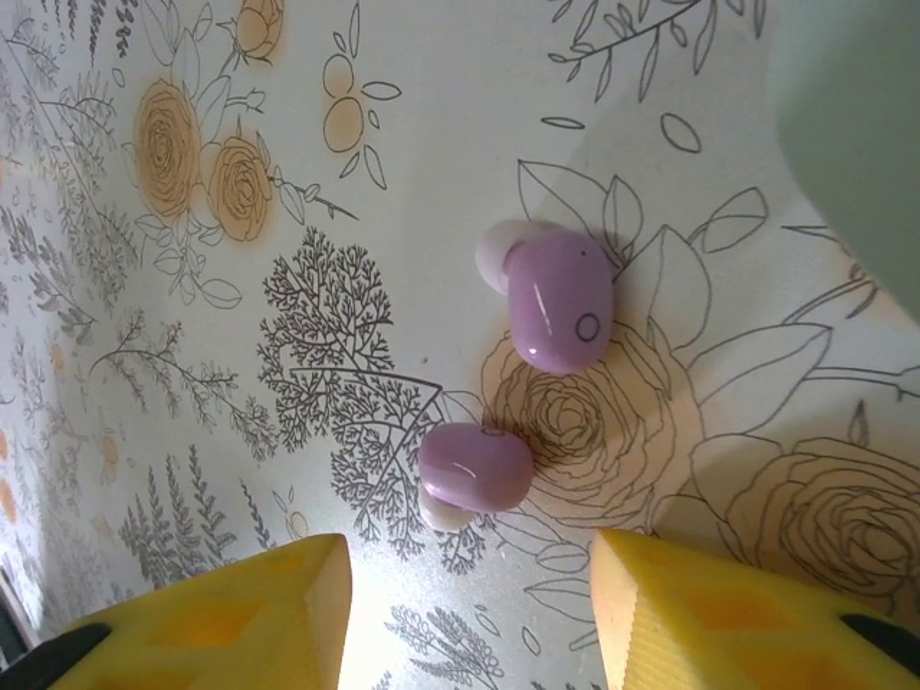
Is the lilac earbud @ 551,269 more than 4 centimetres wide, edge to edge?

no

